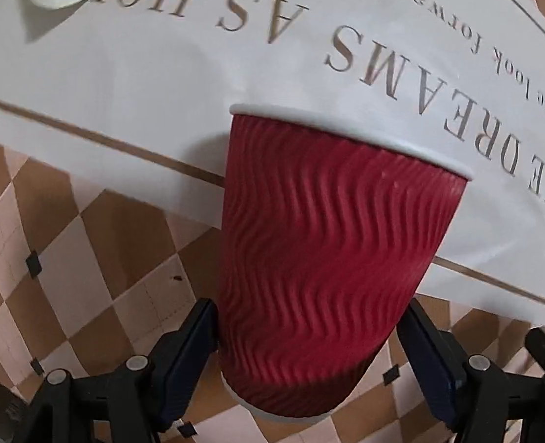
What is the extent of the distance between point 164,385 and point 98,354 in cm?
11.6

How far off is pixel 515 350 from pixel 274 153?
0.27 metres

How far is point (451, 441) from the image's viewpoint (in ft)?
0.63

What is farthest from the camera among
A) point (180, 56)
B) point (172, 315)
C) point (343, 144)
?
point (172, 315)

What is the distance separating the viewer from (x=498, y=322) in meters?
0.17

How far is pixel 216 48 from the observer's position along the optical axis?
0.13 metres

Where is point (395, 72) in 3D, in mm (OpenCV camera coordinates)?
(63, -79, 136)

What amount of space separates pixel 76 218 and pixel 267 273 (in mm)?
117

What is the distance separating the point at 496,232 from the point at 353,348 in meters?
0.14

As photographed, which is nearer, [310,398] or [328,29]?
[310,398]

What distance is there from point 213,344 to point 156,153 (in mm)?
89

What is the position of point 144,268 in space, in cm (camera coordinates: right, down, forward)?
(-6.5, 2.4, 14.3)

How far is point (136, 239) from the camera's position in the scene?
140mm

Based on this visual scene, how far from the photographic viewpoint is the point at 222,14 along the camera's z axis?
0.407 ft

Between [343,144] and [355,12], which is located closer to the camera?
[343,144]

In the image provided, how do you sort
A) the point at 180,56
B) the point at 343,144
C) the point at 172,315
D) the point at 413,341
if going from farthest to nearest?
the point at 172,315, the point at 180,56, the point at 413,341, the point at 343,144

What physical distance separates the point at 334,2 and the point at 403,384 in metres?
0.24

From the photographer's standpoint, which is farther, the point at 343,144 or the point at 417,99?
the point at 417,99

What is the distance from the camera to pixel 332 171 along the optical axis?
0.221ft

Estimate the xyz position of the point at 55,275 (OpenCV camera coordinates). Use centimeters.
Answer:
(-12.6, 3.1, 13.9)

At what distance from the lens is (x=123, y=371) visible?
6.9cm

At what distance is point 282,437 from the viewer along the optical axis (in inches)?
6.61

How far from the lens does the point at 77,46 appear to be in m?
0.12
